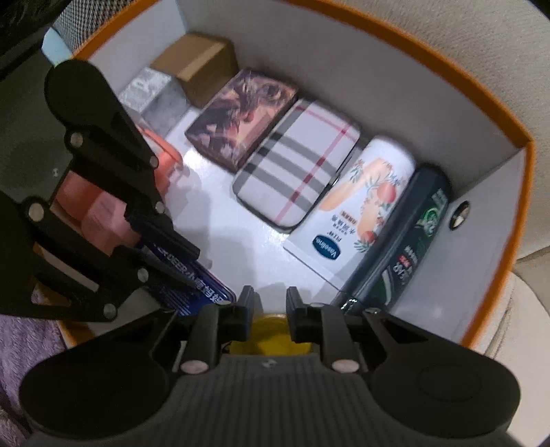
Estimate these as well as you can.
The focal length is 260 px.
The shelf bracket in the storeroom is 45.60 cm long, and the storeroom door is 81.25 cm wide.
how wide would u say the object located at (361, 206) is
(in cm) 4.8 cm.
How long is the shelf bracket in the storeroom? The shelf bracket is 45.60 cm long.
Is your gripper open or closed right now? Your gripper looks open.
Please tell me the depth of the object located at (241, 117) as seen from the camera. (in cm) 19.6 cm.
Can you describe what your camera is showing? Black gripper parts reach over a white container with a brownish-orange rim that holds several small, colourful items.
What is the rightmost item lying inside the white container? A long dark green object
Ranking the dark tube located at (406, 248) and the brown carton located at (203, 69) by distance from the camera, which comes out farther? The brown carton.
